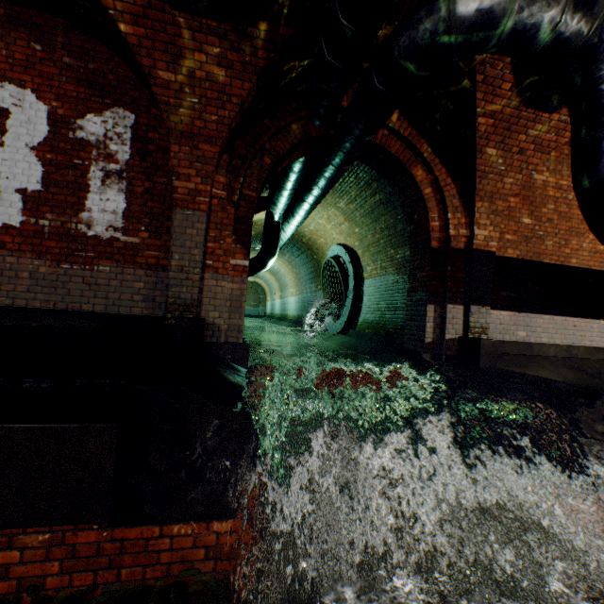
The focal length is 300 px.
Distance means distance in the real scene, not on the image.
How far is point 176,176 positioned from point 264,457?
3828mm

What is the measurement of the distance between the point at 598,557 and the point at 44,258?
7.48 meters

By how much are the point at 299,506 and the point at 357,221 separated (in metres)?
8.23

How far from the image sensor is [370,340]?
8805mm

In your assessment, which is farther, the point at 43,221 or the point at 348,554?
the point at 43,221

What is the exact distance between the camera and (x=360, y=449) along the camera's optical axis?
3.07 metres

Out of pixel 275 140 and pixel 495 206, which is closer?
pixel 275 140

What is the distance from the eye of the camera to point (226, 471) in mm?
2307

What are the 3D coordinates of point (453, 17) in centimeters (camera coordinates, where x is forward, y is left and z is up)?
(287, -144, 271)

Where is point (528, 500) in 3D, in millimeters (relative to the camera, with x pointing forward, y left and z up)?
(3035, -2281, -1997)

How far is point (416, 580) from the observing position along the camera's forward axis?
295 centimetres

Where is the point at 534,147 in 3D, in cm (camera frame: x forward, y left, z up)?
(505, -389, 258)

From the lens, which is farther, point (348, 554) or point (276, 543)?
point (348, 554)

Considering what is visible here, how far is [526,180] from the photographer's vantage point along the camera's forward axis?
5.93 meters

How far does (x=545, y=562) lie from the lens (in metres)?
2.77

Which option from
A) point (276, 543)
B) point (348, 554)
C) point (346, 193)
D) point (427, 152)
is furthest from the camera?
point (346, 193)

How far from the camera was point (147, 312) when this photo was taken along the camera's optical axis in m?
4.36

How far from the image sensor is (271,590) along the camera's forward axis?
2.28 metres

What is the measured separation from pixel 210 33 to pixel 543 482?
6181mm

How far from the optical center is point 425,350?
213 inches

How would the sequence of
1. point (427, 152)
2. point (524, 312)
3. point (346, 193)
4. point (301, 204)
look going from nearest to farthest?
point (427, 152)
point (524, 312)
point (301, 204)
point (346, 193)

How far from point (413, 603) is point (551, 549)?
1.52 m

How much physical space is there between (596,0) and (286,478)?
200 inches
